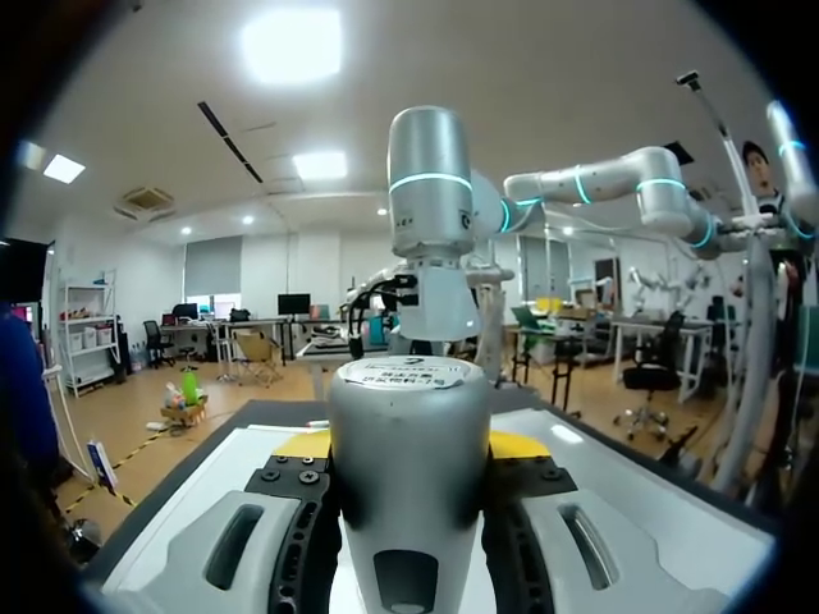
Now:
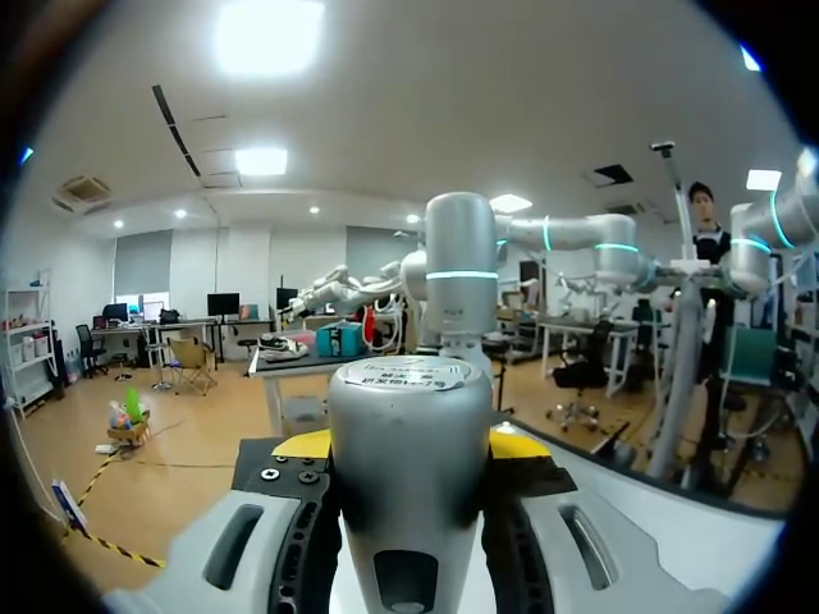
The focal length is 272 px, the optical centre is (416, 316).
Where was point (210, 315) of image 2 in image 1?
[280, 314]
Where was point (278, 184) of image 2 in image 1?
[341, 187]
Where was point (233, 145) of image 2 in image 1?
[289, 151]
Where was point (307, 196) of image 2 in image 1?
[373, 198]
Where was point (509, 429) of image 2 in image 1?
[540, 414]
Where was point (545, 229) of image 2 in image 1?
[577, 178]
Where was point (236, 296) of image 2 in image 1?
[306, 296]
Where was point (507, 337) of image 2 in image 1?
[574, 332]
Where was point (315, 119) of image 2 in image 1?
[365, 120]
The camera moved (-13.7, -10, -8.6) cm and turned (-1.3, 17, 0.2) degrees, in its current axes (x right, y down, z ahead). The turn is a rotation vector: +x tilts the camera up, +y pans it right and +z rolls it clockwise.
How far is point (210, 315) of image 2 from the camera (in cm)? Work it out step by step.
In image 1: (280, 314)
Lens distortion: too large to triangulate
Depth by eye ≈ 343.9 cm
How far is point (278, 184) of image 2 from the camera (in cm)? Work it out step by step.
In image 1: (341, 187)
Lens distortion: too large to triangulate
Depth by eye ≈ 305.3 cm
